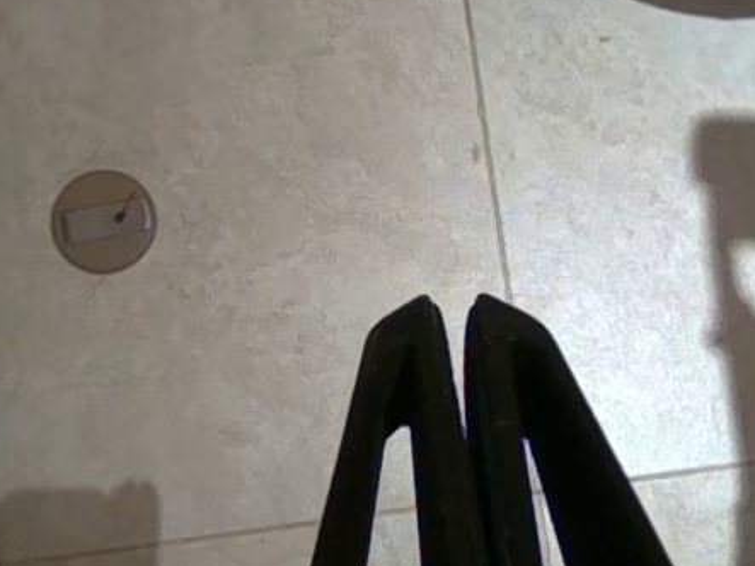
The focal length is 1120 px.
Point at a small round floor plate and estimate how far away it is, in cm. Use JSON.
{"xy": [101, 212], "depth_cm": 63.1}
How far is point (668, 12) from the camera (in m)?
0.64
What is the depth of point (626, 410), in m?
0.63
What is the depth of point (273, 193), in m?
0.63
